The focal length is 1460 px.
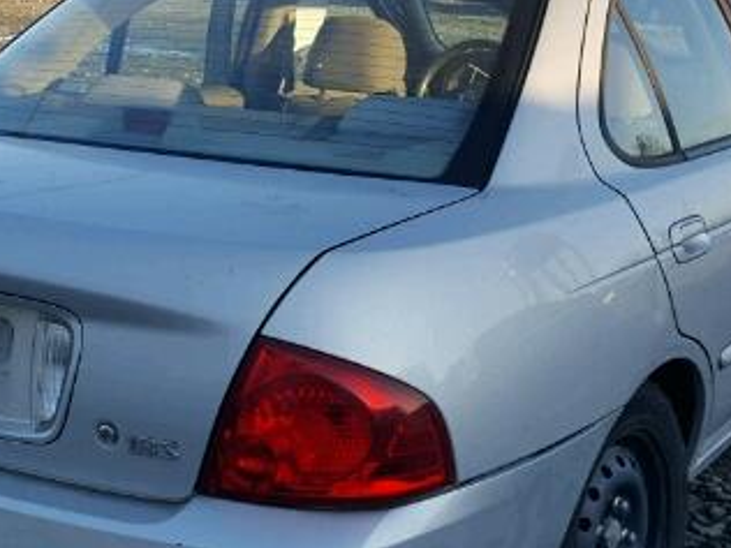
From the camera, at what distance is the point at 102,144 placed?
9.66 feet

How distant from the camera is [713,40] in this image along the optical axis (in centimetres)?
366

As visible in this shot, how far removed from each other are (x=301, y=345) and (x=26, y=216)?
0.56m

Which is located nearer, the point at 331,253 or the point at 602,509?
the point at 331,253

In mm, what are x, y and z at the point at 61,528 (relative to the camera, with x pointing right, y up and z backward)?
(-477, -399, -2272)

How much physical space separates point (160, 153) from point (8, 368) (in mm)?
655

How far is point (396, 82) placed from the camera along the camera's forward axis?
3.03 m

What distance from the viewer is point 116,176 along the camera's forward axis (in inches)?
105

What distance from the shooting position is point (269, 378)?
219 cm

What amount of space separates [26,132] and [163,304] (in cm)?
98

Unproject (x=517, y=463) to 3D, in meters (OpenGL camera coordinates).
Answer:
(0.25, -0.32, -2.43)

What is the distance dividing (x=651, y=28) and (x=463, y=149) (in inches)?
31.5

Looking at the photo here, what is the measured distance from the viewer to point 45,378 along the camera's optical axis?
234cm

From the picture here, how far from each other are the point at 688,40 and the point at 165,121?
1304 millimetres

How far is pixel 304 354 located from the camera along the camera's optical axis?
7.16ft

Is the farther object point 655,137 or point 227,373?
point 655,137

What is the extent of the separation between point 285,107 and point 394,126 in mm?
259

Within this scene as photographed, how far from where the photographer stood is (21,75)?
3333 millimetres

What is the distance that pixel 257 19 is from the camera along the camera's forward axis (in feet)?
10.6

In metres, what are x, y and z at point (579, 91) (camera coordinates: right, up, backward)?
(0.42, 0.36, -2.90)

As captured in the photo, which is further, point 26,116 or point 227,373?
point 26,116
